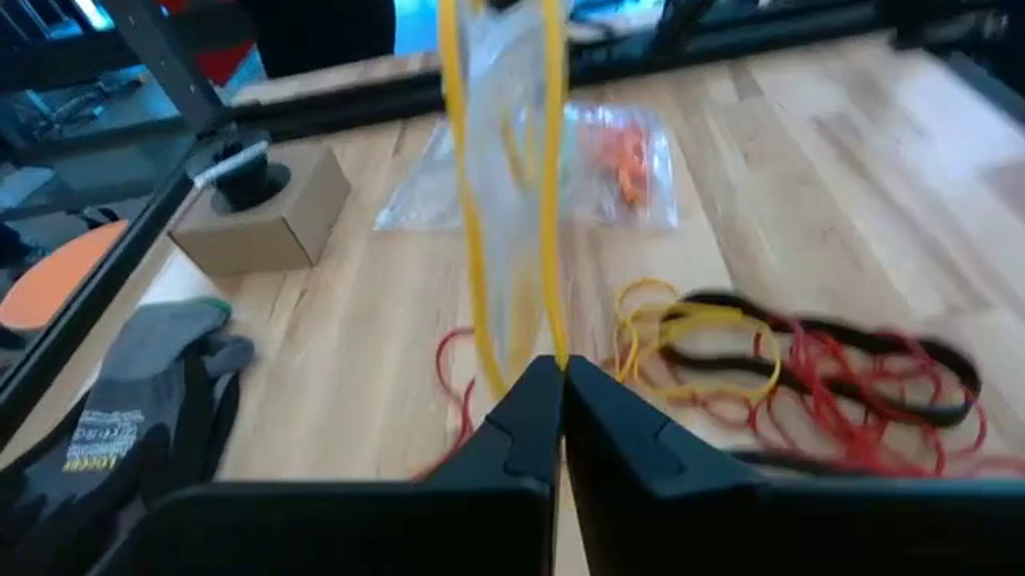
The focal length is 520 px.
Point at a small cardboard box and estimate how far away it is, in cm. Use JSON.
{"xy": [265, 239], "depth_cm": 40.1}
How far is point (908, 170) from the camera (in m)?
0.360
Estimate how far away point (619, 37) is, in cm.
54.0
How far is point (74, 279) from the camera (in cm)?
56.9
